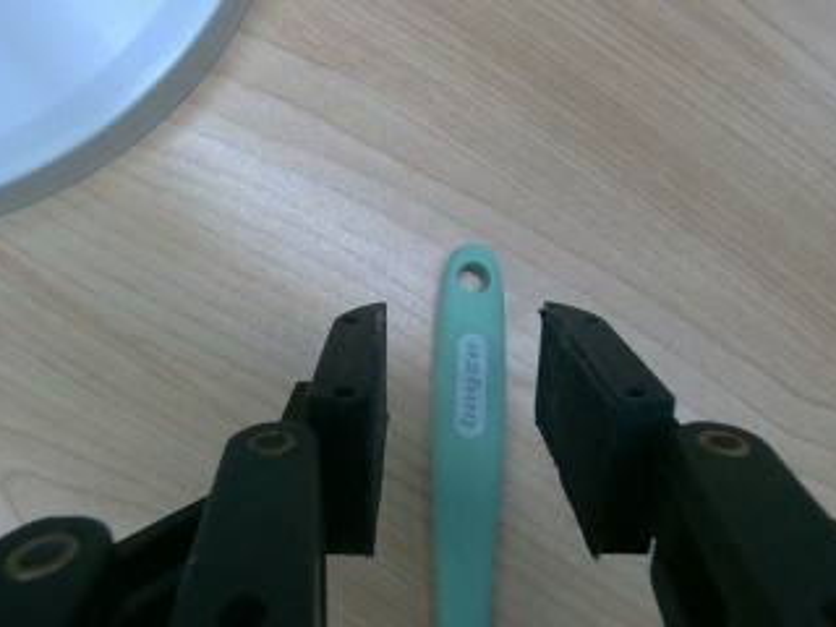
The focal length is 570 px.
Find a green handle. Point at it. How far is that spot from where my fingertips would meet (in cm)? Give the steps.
Where the fingertips would meet: at (462, 346), depth ≈ 11.2 cm
Green handle: at (468, 359), depth ≈ 13.9 cm
Forward = object depth - fingertip depth = 13.9 - 11.2 = 2.7 cm
Right of the fingertips ≈ 0.4 cm
Down from the fingertips ≈ 0.5 cm
Total distance = sqrt(forward^2 + right^2 + down^2) = sqrt(2.7^2 + 0.4^2 + 0.5^2) = 2.8 cm
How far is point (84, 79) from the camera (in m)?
0.138
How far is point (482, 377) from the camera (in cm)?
13.9
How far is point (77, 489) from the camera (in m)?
0.136
